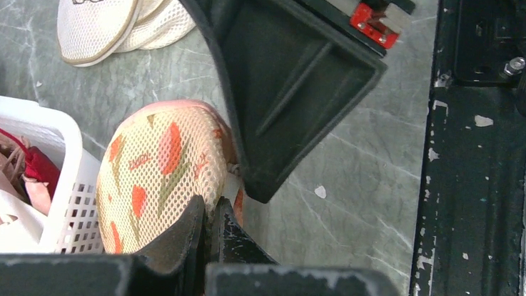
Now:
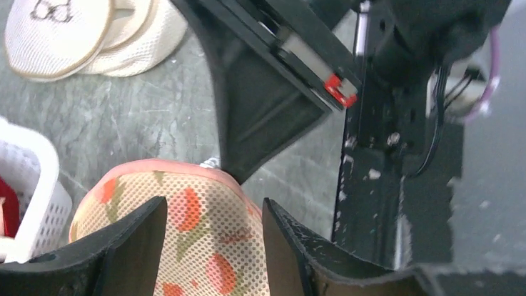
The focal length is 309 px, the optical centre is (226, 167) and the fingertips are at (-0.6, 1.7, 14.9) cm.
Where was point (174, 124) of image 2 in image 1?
[216, 89]
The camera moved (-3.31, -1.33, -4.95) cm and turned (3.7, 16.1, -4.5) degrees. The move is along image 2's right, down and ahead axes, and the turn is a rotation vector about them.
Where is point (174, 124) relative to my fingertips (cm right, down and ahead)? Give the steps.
Match in image 1: (216, 89)
Lens distortion: small
With the camera's turn undone = (216, 89) rotated by (-3.7, -16.1, 4.5) degrees = (133, 103)
Shift in x = 133 − 174 = -41 px
Pixels from centre = 133 − 226 = -93 px
Depth = (focal length × move right − pixels from centre × move ahead) ÷ shift = (309 × (-3.31) − (-93) × (-4.95)) ÷ (-41) = (-1022.79 − 460.35) ÷ (-41) = -1483.14 ÷ (-41) = 36.2 cm
Right of the camera = (x − centre x) × depth ÷ focal length = (174 − 226) × 36.2 ÷ 309 = -6.1 cm
Down from the camera = (y − centre y) × depth ÷ focal length = (124 − 167) × 36.2 ÷ 309 = -5.0 cm
Offset = (right, down, depth) − fingertips = (-6.1, -5.0, 36.2) − (-0.6, 1.7, 14.9) = (-5.5, -6.7, 21.3) cm
Is that point where the fingertips would close? no
